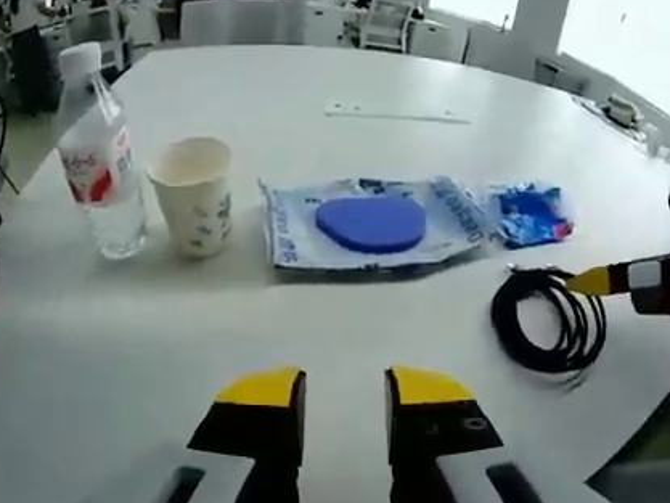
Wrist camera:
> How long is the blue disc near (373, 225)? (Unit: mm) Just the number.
102
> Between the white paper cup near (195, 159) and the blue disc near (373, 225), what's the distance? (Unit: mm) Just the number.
166
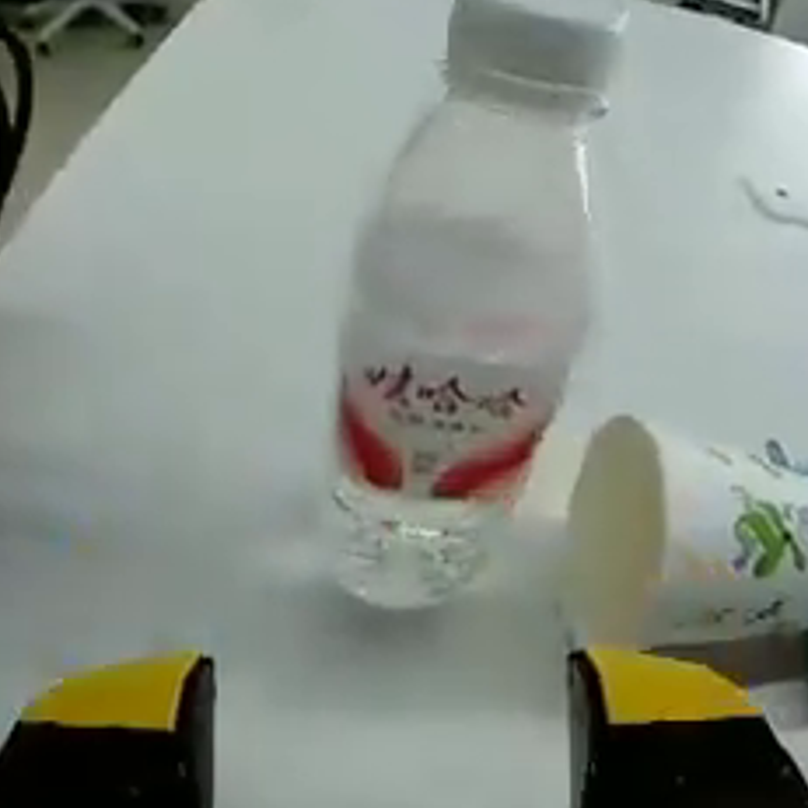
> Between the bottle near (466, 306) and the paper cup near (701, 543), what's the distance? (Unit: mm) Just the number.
98
